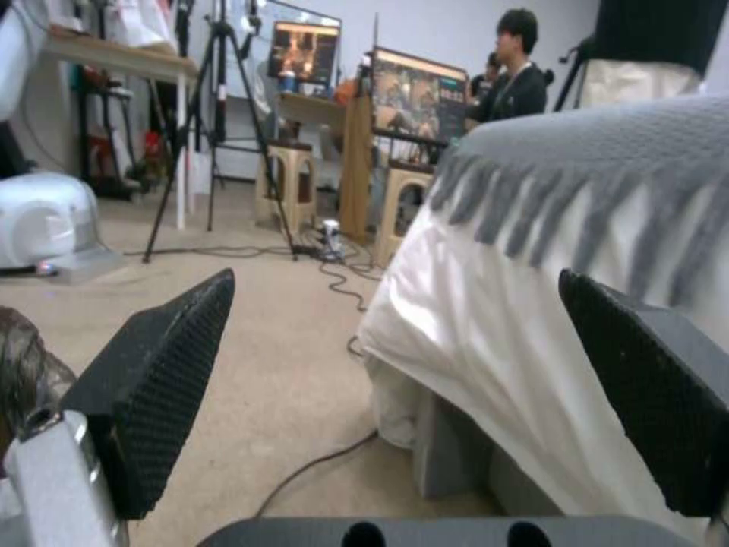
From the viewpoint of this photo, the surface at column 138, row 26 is 194 cm away.
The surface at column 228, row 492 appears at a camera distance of 64 cm.
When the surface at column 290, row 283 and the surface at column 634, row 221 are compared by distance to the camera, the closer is the surface at column 634, row 221.
